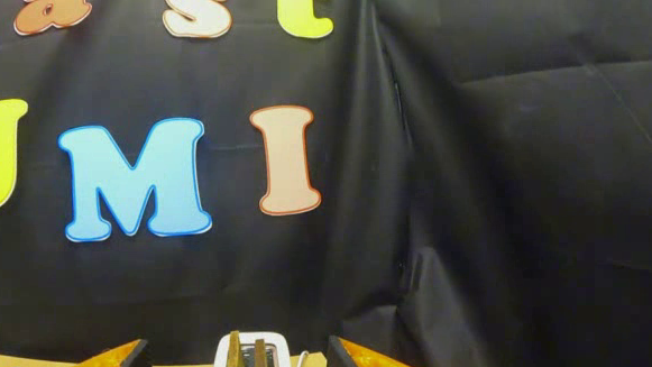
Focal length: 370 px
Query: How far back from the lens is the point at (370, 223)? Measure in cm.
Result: Close to 106.2 cm.
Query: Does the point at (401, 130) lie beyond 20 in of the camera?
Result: Yes.
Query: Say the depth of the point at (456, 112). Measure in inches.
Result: The depth is 35.7 in.
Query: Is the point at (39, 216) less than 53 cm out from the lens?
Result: No.
